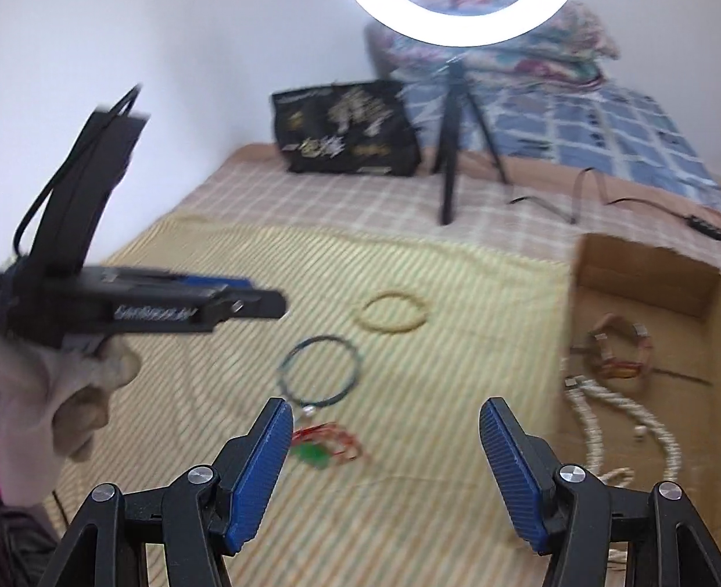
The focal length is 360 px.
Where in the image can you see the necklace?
[620,430]

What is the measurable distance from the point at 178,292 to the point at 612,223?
451 mm

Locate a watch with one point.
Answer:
[623, 355]

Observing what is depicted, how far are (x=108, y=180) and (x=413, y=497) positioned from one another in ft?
0.80

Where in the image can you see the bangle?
(321,368)

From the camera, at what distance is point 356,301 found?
336mm

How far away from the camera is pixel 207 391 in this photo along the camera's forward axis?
0.958ft

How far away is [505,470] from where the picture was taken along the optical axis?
0.273 feet

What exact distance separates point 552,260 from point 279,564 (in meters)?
0.36

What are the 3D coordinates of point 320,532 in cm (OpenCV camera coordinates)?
(-2.9, 15.4, 19.5)

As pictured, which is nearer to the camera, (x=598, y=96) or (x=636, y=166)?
(x=636, y=166)

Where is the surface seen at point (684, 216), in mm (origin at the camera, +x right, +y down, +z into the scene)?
(457, -119, 344)

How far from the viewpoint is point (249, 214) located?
49.3 cm

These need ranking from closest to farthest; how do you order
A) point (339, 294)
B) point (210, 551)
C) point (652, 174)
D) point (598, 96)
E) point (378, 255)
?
point (210, 551), point (339, 294), point (378, 255), point (652, 174), point (598, 96)

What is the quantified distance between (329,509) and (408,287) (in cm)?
20.7

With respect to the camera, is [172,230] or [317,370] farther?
[172,230]

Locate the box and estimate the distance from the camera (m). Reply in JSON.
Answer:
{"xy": [649, 267], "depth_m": 0.241}

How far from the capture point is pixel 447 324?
297 mm

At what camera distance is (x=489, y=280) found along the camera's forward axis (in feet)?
1.05

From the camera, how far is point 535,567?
150 mm

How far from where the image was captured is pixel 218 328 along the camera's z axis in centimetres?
34.3
